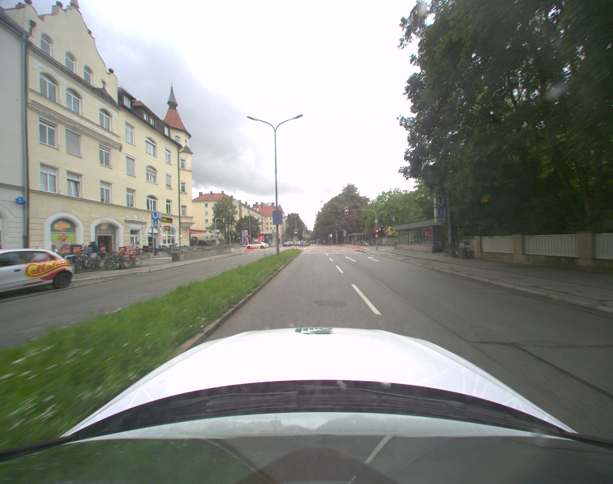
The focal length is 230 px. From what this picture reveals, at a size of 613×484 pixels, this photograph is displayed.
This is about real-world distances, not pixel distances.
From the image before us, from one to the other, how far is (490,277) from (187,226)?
36.3 metres

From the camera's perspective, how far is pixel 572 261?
9.16 meters

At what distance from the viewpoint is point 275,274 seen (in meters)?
10.1

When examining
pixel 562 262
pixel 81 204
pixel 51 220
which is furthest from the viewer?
pixel 81 204

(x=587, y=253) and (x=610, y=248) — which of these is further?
(x=587, y=253)

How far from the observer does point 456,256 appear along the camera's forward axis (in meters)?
16.3

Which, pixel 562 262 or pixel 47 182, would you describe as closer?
pixel 562 262

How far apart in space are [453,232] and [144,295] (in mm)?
18098

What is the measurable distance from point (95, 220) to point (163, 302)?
77.5ft

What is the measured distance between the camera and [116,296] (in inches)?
273

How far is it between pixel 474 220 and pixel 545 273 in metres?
6.36

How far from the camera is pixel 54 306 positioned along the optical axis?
6.18 meters

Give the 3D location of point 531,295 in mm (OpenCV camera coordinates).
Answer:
(6063, 1495, 6296)

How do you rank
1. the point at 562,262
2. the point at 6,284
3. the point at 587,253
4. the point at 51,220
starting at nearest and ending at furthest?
the point at 6,284 < the point at 587,253 < the point at 562,262 < the point at 51,220

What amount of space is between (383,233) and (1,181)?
5532 centimetres

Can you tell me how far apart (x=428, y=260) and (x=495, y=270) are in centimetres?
562

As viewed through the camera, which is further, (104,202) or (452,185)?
(104,202)

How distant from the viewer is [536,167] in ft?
36.3

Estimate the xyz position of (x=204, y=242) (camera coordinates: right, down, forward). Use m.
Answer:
(-36.88, 0.49, 79.41)

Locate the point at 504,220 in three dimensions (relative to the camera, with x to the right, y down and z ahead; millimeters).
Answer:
(10362, -1053, 12261)

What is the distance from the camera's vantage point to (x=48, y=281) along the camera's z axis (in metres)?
8.45

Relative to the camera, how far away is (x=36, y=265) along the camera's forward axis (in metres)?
8.11

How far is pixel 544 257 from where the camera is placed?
10251 millimetres
